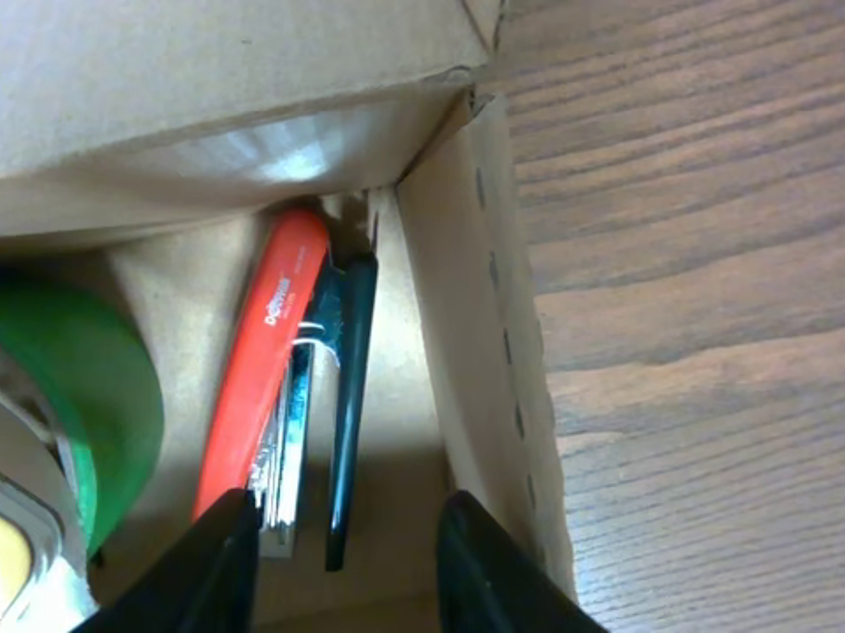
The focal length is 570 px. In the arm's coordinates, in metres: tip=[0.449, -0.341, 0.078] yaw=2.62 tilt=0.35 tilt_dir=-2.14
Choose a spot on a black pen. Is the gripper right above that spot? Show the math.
Black pen: pixel (349, 405)
Where the gripper would land: (336, 410)
Gap right in the image: about 0.004 m
Gap up in the image: about 0.001 m
Image right, in the arm's axes = (cos(yaw), sin(yaw)) = (cos(2.62), sin(2.62)) = (-0.867, 0.498)
Image up, in the arm's axes = (-sin(yaw), cos(yaw)) = (-0.498, -0.867)
Move = gap right * image right + gap up * image up = 0.004 * (-0.867, 0.498) + 0.001 * (-0.498, -0.867) = (-0.004, 0.001) m
Target = tip + move = (0.449, -0.341) + (-0.004, 0.001) = (0.445, -0.340) m
Distance to move = sqrt((-0.004)^2 + 0.001^2) = 0.004 m
Lined up (within 0.02 m)? 0.004 < 0.02, so yes
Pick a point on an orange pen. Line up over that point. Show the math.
Orange pen: pixel (261, 380)
Where the gripper would land: (336, 410)
Gap right in the image: about -0.020 m
Gap up in the image: about 0.012 m
Image right, in the arm's axes = (cos(yaw), sin(yaw)) = (cos(2.62), sin(2.62)) = (-0.867, 0.498)
Image up, in the arm's axes = (-sin(yaw), cos(yaw)) = (-0.498, -0.867)
Move = gap right * image right + gap up * image up = -0.020 * (-0.867, 0.498) + 0.012 * (-0.498, -0.867) = (0.011, -0.020) m
Target = tip + move = (0.449, -0.341) + (0.011, -0.020) = (0.460, -0.361) m
Distance to move = sqrt(0.011^2 + (-0.020)^2) = 0.023 m
Lined up already (within 0.02 m)? 0.023 >= 0.02, so no
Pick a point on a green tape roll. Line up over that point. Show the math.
Green tape roll: pixel (102, 380)
Where the gripper would land: (336, 410)
Gap right in the image: about -0.059 m
Gap up in the image: about 0.011 m
Image right, in the arm's axes = (cos(yaw), sin(yaw)) = (cos(2.62), sin(2.62)) = (-0.867, 0.498)
Image up, in the arm's axes = (-sin(yaw), cos(yaw)) = (-0.498, -0.867)
Move = gap right * image right + gap up * image up = -0.059 * (-0.867, 0.498) + 0.011 * (-0.498, -0.867) = (0.046, -0.039) m
Target = tip + move = (0.449, -0.341) + (0.046, -0.039) = (0.495, -0.380) m
Distance to move = sqrt(0.046^2 + (-0.039)^2) = 0.060 m
Lined up already (within 0.02 m)? 0.060 >= 0.02, so no
